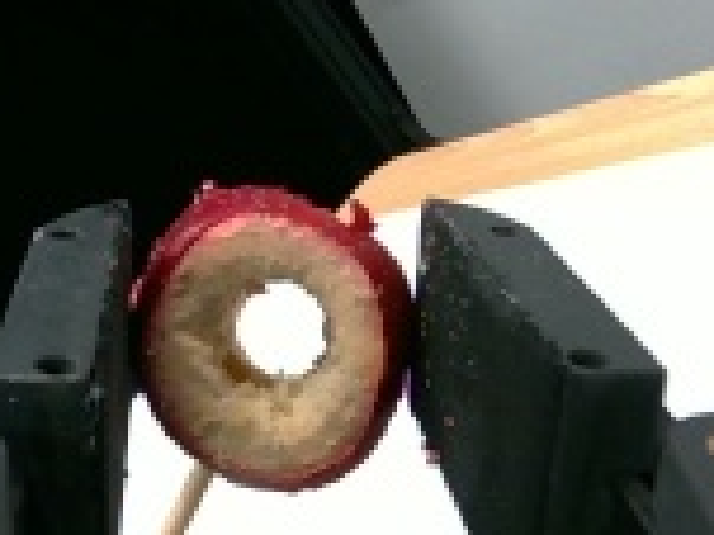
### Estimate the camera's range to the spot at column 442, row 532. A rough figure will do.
roughly 312mm

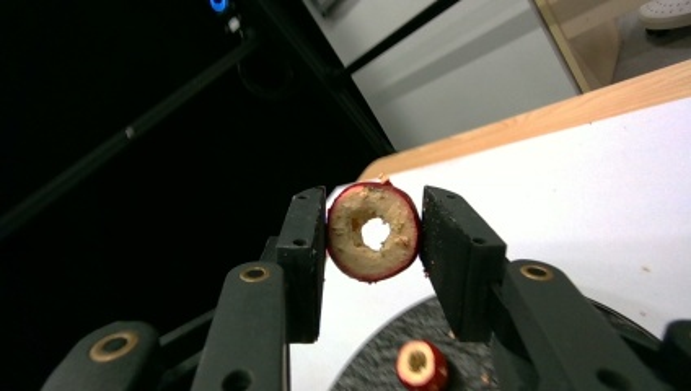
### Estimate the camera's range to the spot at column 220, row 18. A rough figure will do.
roughly 1383mm

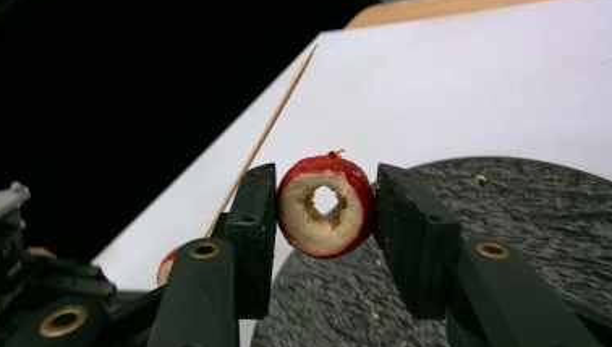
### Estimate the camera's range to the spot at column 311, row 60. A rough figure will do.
roughly 523mm

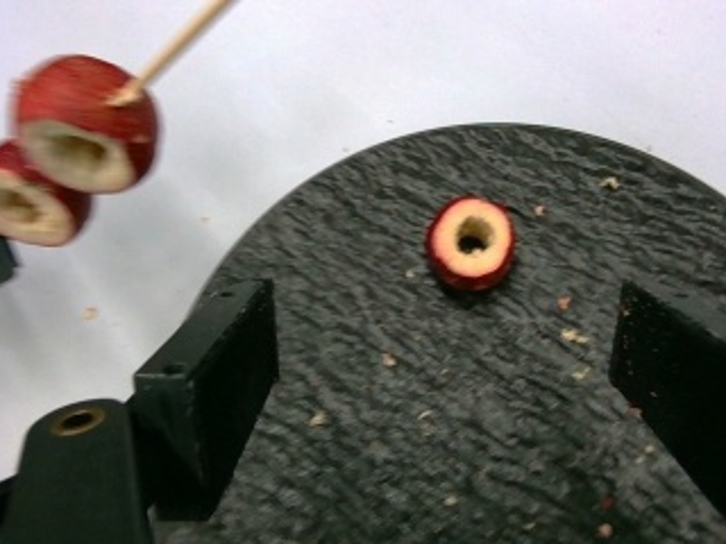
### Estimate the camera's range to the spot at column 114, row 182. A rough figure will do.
roughly 130mm

